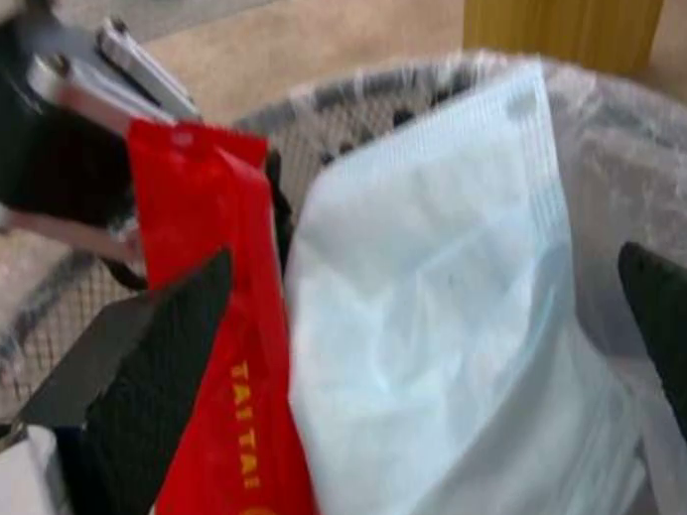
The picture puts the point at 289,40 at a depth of 109.1 centimetres.
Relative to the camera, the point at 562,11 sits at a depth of 72.0 centimetres.
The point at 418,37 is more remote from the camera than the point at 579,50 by 25.4 centimetres.
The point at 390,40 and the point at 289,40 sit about 22.8 centimetres from each other.
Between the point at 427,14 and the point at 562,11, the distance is 40.5 centimetres.
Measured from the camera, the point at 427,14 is 107.4 centimetres away.
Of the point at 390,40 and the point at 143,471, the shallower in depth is the point at 143,471.
